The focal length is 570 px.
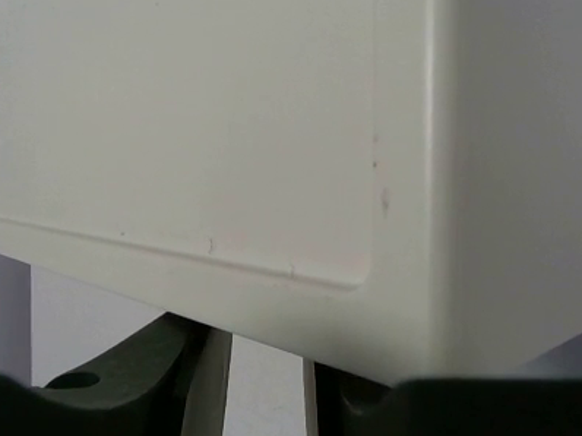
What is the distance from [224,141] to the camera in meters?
0.100

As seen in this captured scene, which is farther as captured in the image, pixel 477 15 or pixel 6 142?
pixel 6 142

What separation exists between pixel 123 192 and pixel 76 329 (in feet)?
1.518

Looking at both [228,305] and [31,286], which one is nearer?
[228,305]

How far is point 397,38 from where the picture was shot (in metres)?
0.074

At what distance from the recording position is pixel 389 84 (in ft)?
0.248

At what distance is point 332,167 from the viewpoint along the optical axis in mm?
84

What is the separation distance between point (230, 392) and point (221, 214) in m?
0.285

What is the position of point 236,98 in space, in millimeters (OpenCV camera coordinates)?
(-9, -20, 98)

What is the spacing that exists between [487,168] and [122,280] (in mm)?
78

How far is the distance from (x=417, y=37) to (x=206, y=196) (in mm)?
48

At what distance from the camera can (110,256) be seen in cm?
12.3

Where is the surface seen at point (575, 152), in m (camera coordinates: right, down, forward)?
(0.046, -0.011, 0.092)

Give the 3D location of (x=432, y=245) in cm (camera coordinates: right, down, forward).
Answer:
(1.8, 0.3, 7.3)

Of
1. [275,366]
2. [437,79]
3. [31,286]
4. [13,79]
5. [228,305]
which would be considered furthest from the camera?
[31,286]

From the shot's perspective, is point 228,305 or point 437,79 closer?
point 437,79

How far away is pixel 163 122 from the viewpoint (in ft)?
0.367

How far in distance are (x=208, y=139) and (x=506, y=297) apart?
0.185 feet

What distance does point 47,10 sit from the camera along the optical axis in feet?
0.480

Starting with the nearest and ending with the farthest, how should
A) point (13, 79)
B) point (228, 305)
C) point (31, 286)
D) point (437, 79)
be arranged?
point (437, 79), point (228, 305), point (13, 79), point (31, 286)

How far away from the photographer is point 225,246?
0.099 m

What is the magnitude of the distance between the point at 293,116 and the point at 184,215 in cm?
3.1

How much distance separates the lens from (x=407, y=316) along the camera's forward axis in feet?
0.244
